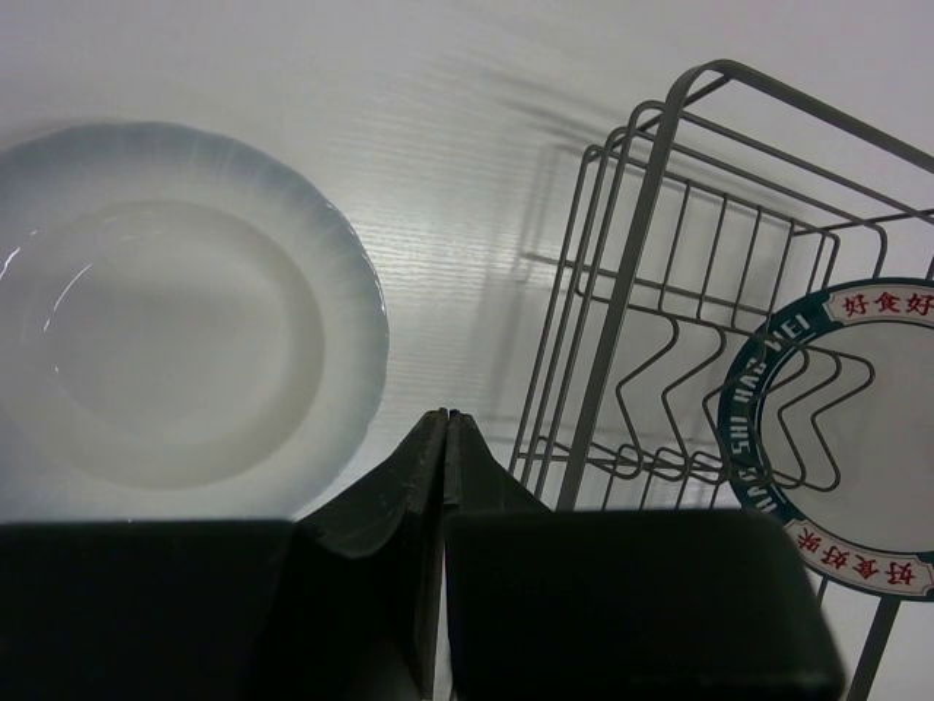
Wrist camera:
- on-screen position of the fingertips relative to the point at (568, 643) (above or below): above
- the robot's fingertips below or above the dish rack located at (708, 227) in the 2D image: below
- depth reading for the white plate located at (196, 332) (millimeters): 260
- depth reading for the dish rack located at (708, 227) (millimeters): 361
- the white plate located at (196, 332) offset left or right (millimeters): left: 118
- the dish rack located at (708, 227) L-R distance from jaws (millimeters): right: 158
